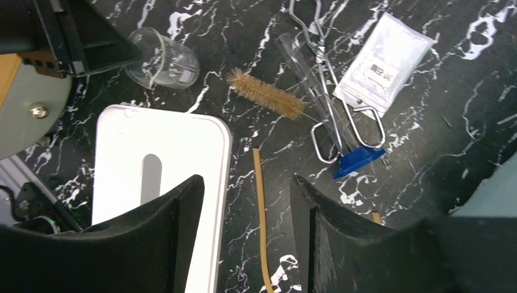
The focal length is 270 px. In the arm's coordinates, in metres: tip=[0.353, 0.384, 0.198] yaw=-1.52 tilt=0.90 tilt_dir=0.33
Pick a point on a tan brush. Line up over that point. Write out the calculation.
Tan brush: at (252, 88)
Going straight down, the gripper lands at: (300, 161)
Error right in the image ≈ -0.050 m
Error up in the image ≈ 0.085 m
Image right, in the arm's axes = (cos(yaw), sin(yaw)) = (cos(-1.52), sin(-1.52)) = (0.051, -0.999)
Image up, in the arm's axes = (-sin(yaw), cos(yaw)) = (0.999, 0.051)
Move = error right * image right + error up * image up = -0.050 * (0.051, -0.999) + 0.085 * (0.999, 0.051) = (0.082, 0.054) m
Target = tip + move = (0.353, 0.384) + (0.082, 0.054) = (0.435, 0.438) m
Length of the move = sqrt(0.082^2 + 0.054^2) = 0.098 m
Lined up before the move (within 0.02 m)? 0.098 >= 0.02, so no
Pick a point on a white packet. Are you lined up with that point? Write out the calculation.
White packet: at (395, 48)
Going straight down, the gripper lands at: (300, 161)
Error right in the image ≈ 0.102 m
Error up in the image ≈ 0.118 m
Image right, in the arm's axes = (cos(yaw), sin(yaw)) = (cos(-1.52), sin(-1.52)) = (0.051, -0.999)
Image up, in the arm's axes = (-sin(yaw), cos(yaw)) = (0.999, 0.051)
Move = error right * image right + error up * image up = 0.102 * (0.051, -0.999) + 0.118 * (0.999, 0.051) = (0.123, -0.096) m
Target = tip + move = (0.353, 0.384) + (0.123, -0.096) = (0.476, 0.288) m
Length of the move = sqrt(0.123^2 + (-0.096)^2) = 0.156 m
Lined up (within 0.02 m)? 0.156 >= 0.02, so no
